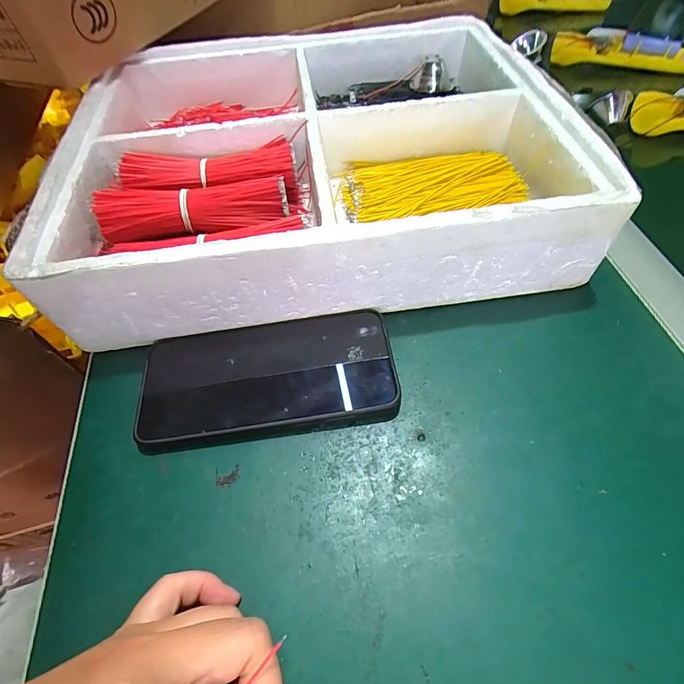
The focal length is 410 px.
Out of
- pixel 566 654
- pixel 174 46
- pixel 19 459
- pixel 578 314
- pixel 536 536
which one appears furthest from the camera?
pixel 19 459

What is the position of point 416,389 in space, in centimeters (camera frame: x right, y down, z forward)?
(4.9, 3.1, 26.7)

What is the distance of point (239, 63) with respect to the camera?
41.2 cm

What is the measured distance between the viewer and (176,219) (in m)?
0.299

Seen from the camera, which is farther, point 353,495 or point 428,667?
point 353,495

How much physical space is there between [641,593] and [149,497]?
0.868 feet

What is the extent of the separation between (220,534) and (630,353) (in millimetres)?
282

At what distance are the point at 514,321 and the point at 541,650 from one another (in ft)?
0.640

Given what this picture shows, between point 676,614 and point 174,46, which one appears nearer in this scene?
point 676,614

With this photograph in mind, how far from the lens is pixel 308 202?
0.332m

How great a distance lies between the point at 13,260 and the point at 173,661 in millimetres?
230

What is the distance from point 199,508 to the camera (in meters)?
0.233

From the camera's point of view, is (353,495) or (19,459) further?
(19,459)

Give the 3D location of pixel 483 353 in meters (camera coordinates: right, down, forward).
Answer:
(0.098, 0.008, 0.281)

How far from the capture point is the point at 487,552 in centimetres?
20.9

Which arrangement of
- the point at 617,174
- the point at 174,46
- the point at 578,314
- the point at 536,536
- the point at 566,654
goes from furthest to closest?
the point at 174,46, the point at 578,314, the point at 617,174, the point at 536,536, the point at 566,654

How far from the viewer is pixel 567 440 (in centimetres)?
24.1

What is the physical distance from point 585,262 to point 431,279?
108 millimetres

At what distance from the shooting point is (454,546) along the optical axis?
212 mm

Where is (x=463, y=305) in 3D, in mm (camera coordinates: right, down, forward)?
(91, -27, 305)

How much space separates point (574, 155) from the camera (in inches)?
10.84

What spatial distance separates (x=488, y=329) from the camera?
29.2 cm
